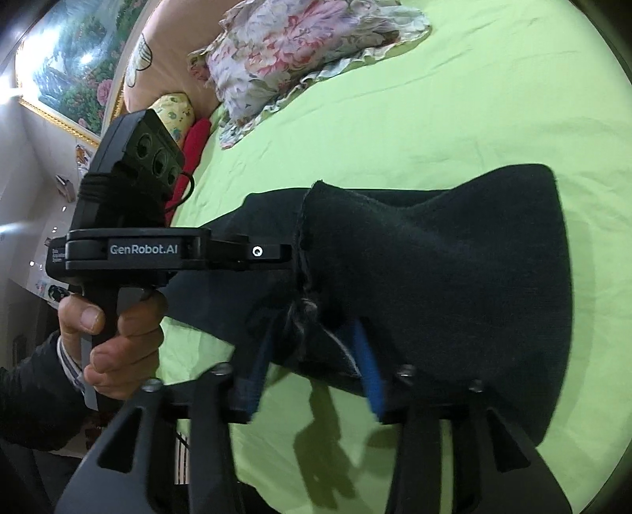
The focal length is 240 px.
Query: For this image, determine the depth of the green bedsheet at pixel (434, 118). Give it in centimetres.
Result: ~16.3 centimetres
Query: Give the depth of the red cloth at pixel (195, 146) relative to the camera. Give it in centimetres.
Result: ~52.9 centimetres
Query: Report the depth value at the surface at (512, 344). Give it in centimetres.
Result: ~8.1 centimetres
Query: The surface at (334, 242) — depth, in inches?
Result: ~5.2 inches
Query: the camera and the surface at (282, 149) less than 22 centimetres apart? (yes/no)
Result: no
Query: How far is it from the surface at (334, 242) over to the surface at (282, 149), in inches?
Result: ~8.9 inches
